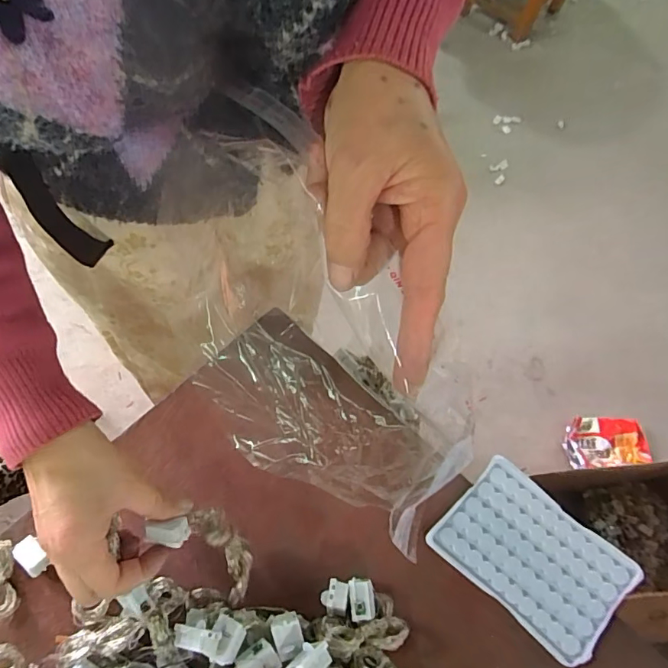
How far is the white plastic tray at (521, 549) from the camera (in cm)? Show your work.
Edge pixels: (463, 494), (609, 623)
True span ≈ 14.8 cm
Apparent span = sqrt((609 - 463)^2 + (623 - 494)^2) = 195 px
Focal length ≈ 480 px
Distance from the camera = focal length * true span / apparent span = 480 * 14.8 / 195 = 36.4 cm
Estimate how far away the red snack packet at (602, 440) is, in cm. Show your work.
Edge pixels: (562, 445), (647, 441)
True span ≈ 19.7 cm
Apparent span = sqrt((647 - 562)^2 + (445 - 441)^2) = 85 px
Distance from the camera = focal length * true span / apparent span = 480 * 19.7 / 85 = 111.2 cm
